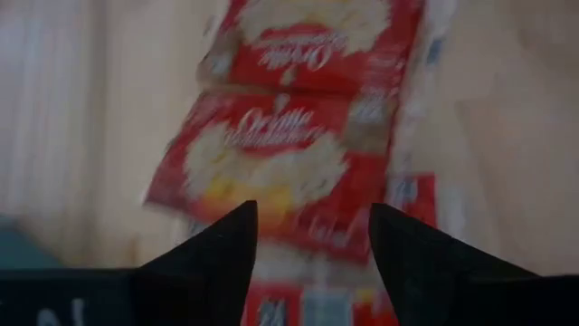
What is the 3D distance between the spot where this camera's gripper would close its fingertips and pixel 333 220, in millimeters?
53

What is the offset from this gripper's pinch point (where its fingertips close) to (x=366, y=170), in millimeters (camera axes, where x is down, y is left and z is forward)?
(-17, -33, 57)

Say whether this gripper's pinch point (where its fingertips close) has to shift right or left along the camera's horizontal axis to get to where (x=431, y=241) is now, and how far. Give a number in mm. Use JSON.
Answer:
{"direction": "right", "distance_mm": 25}

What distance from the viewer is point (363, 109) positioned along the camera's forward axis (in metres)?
0.184

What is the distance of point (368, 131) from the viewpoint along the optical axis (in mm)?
176

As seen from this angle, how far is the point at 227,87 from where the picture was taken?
226 millimetres

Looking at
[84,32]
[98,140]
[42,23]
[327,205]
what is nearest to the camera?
[327,205]

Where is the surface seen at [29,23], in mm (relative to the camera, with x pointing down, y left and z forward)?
(-183, 336, 372)

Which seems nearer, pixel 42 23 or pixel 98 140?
pixel 98 140

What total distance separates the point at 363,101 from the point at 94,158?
0.816ft

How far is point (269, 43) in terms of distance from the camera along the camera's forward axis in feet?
0.720

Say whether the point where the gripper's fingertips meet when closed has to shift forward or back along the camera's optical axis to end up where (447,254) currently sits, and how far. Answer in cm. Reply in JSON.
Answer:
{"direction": "back", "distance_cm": 4.4}

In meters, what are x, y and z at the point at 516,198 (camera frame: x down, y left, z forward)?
(0.018, -0.124, 0.160)

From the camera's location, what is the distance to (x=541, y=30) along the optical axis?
17.5 centimetres

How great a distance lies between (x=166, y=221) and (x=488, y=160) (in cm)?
22.6

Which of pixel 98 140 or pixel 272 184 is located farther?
pixel 98 140

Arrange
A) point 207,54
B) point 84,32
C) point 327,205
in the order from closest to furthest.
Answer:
point 327,205, point 207,54, point 84,32

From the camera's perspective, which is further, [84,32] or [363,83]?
[84,32]

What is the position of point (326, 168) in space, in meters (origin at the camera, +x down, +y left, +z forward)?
(0.002, -0.020, 0.170)

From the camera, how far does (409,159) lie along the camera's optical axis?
7.17 inches

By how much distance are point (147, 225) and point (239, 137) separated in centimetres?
11.1

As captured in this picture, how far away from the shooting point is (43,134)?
0.309 m

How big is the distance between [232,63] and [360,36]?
0.319ft

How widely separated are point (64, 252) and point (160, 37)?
0.216 meters

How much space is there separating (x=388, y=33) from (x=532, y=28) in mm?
85

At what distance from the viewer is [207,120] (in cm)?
21.3

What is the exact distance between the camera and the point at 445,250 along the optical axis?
0.223 ft
